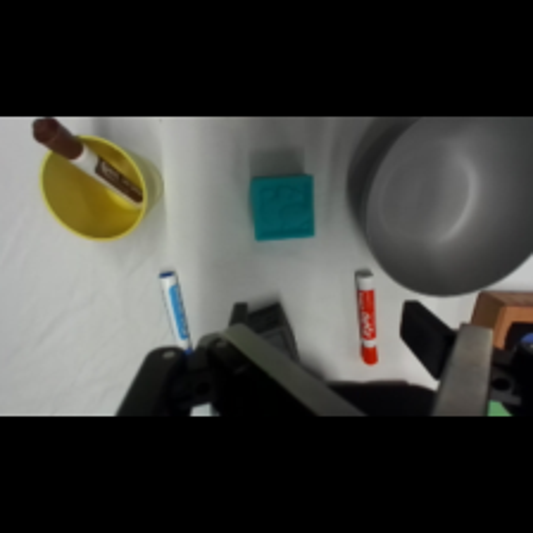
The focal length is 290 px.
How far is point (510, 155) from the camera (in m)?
0.275
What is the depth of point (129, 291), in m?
0.333
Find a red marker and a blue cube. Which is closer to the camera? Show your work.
Red marker: pixel (365, 279), depth ≈ 32.7 cm
Blue cube: pixel (284, 205), depth ≈ 25.9 cm
Comparison: 25.9 < 32.7
Closer: blue cube
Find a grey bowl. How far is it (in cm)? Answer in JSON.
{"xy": [448, 212], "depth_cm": 31.5}
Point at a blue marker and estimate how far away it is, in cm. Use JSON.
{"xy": [170, 279], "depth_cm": 31.6}
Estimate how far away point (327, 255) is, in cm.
32.9
